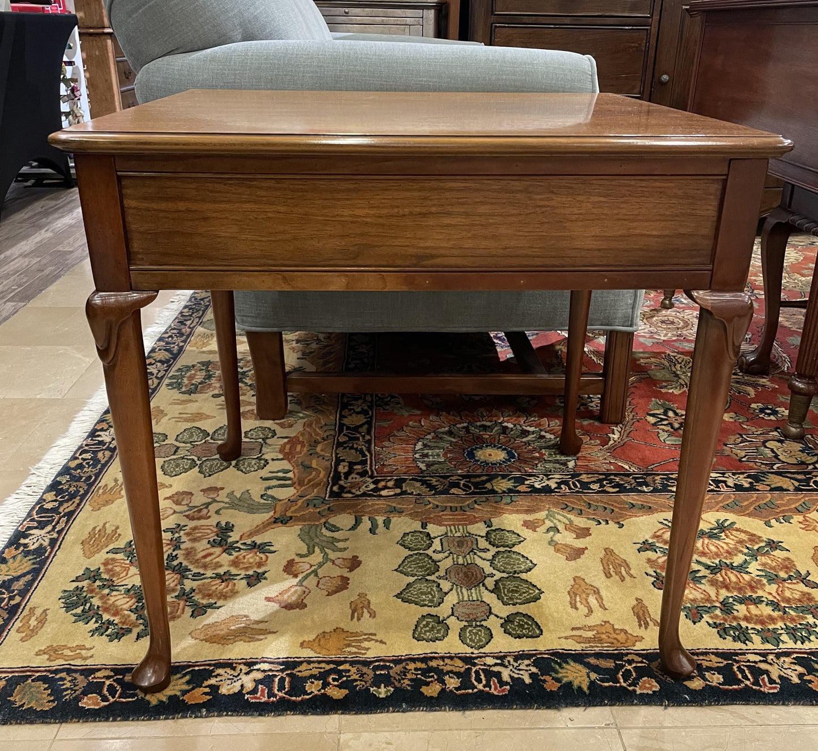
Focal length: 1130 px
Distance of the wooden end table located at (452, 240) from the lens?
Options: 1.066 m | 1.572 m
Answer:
1.066 m
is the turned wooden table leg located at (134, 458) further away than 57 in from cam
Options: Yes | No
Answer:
No
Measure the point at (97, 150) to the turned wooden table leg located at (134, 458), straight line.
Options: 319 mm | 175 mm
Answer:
319 mm
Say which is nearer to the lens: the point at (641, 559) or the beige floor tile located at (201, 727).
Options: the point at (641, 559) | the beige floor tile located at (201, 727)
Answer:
the beige floor tile located at (201, 727)
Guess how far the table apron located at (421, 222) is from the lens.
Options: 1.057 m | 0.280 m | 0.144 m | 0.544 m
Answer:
1.057 m
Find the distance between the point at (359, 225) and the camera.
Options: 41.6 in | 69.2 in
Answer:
41.6 in
